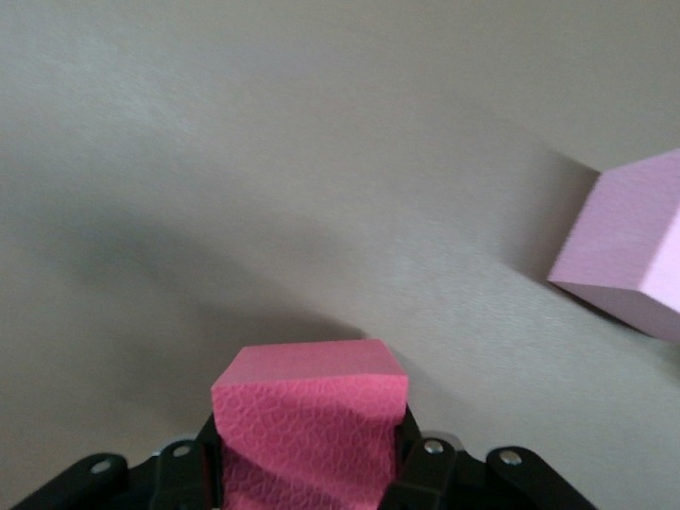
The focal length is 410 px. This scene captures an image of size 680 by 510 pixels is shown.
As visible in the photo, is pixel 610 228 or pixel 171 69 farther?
pixel 171 69

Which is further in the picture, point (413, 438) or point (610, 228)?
point (610, 228)

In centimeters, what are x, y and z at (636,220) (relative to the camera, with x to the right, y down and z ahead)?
(11.3, -1.4, 15.7)

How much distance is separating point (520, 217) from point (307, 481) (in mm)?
150

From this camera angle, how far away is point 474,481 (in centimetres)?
10.5

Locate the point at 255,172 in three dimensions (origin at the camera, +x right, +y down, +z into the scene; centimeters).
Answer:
(-4.1, -4.0, 19.6)

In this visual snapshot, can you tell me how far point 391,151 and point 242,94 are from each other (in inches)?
3.00

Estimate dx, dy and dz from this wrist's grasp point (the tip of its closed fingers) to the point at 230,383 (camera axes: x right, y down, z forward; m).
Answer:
(-0.023, -0.021, -0.039)

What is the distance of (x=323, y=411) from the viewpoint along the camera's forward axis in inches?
4.93

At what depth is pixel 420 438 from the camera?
0.394 ft

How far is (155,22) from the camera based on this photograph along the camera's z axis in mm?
195

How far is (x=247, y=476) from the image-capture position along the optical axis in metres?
0.12

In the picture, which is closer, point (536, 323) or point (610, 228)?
point (610, 228)

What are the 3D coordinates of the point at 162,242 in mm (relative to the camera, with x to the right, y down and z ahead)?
(-86, -7, 194)

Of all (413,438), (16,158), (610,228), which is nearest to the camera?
(413,438)

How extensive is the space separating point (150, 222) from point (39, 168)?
0.191 feet

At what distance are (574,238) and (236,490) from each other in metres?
0.18

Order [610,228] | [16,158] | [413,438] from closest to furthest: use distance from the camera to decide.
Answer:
[413,438]
[610,228]
[16,158]

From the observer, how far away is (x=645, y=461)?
19.9 cm

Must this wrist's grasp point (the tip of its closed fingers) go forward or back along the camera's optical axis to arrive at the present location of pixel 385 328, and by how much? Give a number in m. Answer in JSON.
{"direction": "forward", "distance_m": 0.033}

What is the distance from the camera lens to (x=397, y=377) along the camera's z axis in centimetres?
12.8

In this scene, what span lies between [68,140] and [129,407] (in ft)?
0.43

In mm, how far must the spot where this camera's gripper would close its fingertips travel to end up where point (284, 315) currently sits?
48

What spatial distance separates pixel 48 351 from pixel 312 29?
19.8cm

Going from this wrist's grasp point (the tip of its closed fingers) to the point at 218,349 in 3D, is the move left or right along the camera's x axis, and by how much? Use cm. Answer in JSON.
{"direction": "left", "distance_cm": 4.8}

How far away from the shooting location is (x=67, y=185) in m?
0.19

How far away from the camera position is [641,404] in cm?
20.0
